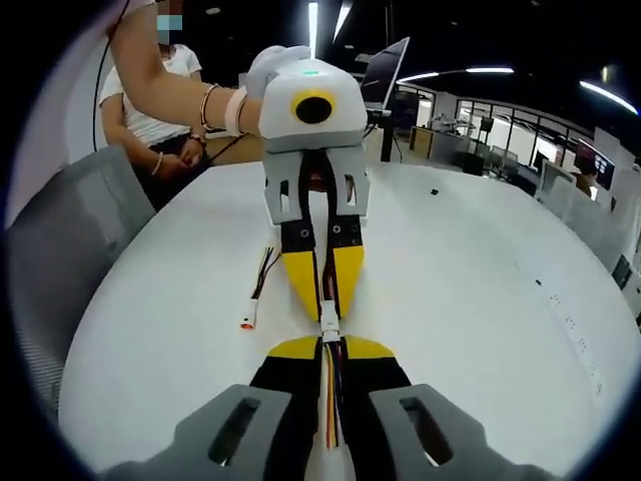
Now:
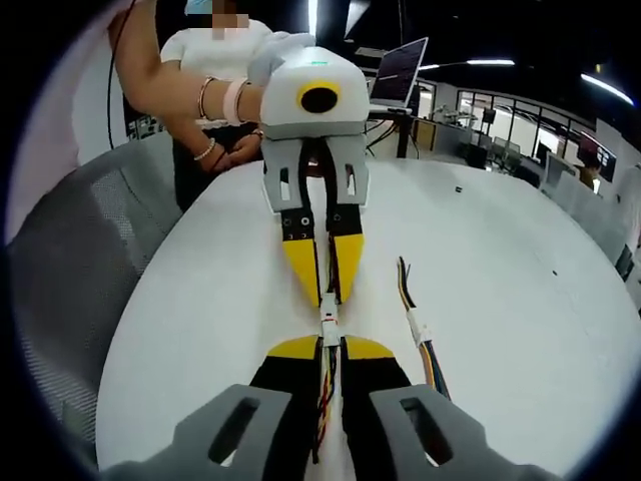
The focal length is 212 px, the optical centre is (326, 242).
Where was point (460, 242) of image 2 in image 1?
[420, 246]
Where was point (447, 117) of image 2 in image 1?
[445, 125]
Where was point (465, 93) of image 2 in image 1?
[464, 102]
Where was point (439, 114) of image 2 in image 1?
[437, 122]
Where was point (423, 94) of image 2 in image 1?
[422, 102]
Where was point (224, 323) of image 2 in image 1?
[160, 310]
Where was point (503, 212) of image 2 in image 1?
[484, 217]
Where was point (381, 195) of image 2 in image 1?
hidden
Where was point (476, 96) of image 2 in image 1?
[475, 105]
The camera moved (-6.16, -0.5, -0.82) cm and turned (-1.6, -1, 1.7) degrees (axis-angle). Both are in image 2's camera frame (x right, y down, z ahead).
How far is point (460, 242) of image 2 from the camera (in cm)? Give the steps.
In image 1: (420, 246)
Lens distortion: too large to triangulate
Depth by eye ≈ 24.4 cm
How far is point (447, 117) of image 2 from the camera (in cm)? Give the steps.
In image 1: (445, 125)
Lens distortion: too large to triangulate
Depth by eye ≈ 410.7 cm
